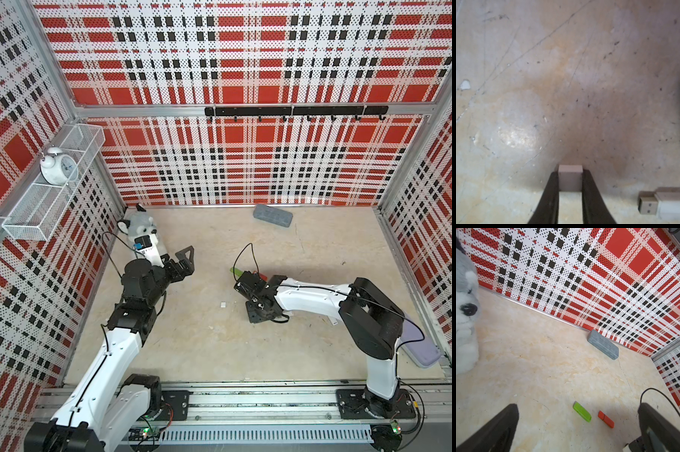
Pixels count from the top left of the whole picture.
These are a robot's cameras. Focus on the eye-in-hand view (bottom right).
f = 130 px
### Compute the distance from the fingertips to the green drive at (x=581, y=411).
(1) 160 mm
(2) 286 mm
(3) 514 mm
(2) 286 mm

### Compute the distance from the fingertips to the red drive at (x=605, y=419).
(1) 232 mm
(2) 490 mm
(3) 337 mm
(3) 337 mm

